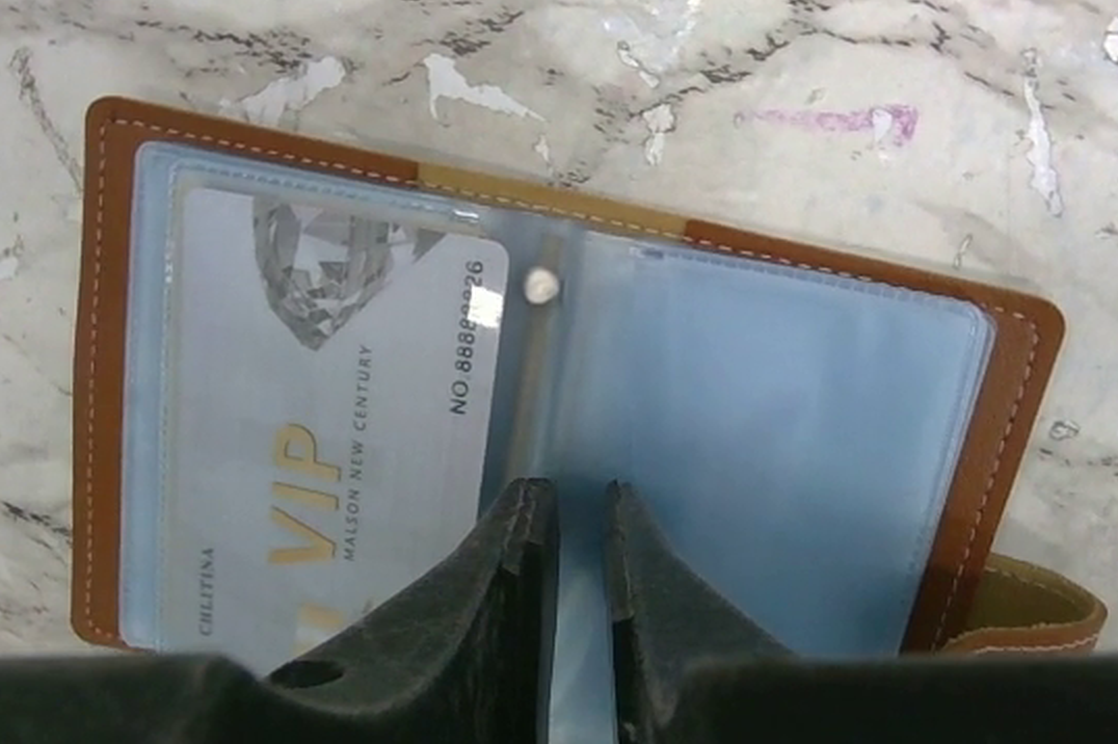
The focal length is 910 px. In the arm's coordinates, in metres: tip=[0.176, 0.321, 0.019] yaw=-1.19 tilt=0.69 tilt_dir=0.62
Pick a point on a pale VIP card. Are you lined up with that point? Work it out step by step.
Pale VIP card: pixel (337, 300)
Going straight down, the gripper lands at: (582, 497)
Offset right in the image ≈ -0.040 m
Offset up in the image ≈ 0.033 m
Image right, in the arm's axes = (cos(yaw), sin(yaw)) = (cos(-1.19), sin(-1.19)) = (0.372, -0.928)
Image up, in the arm's axes = (-sin(yaw), cos(yaw)) = (0.928, 0.372)
Move = offset right · image right + offset up · image up = -0.040 · (0.372, -0.928) + 0.033 · (0.928, 0.372) = (0.016, 0.049) m
New position = tip + move = (0.176, 0.321) + (0.016, 0.049) = (0.192, 0.370) m
Length of the move = √(0.016² + 0.049²) = 0.052 m
Lined up (within 0.02 m)? 0.052 ≥ 0.02, so no
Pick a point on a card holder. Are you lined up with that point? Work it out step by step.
Card holder: pixel (343, 370)
Going straight down, the gripper lands at: (582, 497)
Offset right in the image ≈ -0.040 m
Offset up in the image ≈ 0.021 m
Image right, in the arm's axes = (cos(yaw), sin(yaw)) = (cos(-1.19), sin(-1.19)) = (0.372, -0.928)
Image up, in the arm's axes = (-sin(yaw), cos(yaw)) = (0.928, 0.372)
Move = offset right · image right + offset up · image up = -0.040 · (0.372, -0.928) + 0.021 · (0.928, 0.372) = (0.005, 0.045) m
New position = tip + move = (0.176, 0.321) + (0.005, 0.045) = (0.181, 0.366) m
Length of the move = √(0.005² + 0.045²) = 0.045 m
Lined up (within 0.02 m)? 0.045 ≥ 0.02, so no
